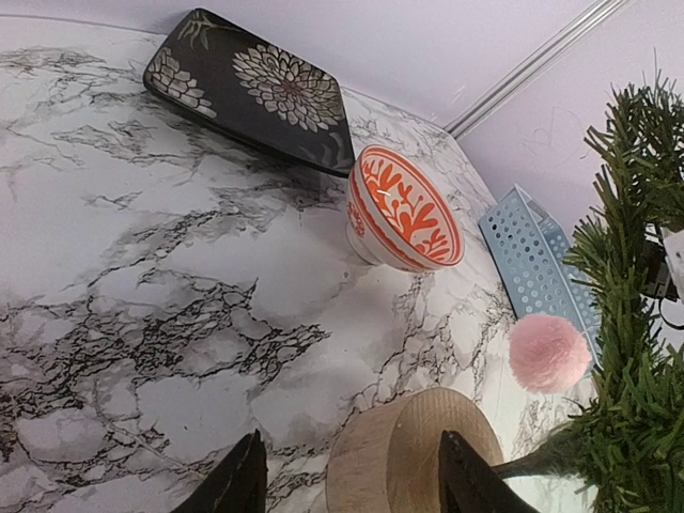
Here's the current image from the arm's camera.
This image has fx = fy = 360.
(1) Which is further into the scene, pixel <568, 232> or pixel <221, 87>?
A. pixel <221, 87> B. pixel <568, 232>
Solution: B
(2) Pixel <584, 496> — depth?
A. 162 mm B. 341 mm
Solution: B
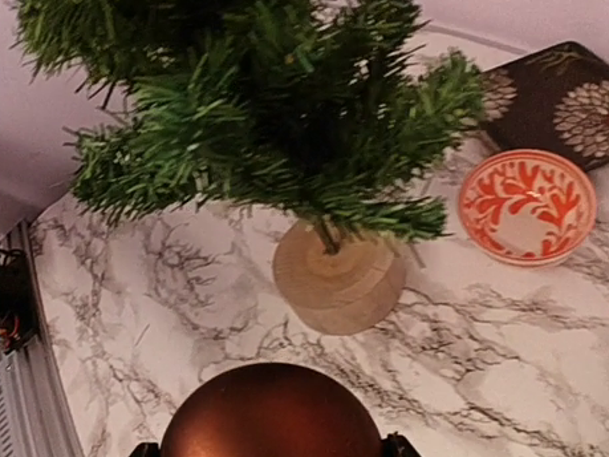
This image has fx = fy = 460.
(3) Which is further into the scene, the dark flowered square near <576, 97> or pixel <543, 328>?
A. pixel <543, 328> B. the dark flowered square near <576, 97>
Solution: B
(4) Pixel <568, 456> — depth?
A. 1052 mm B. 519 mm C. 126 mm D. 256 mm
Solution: D
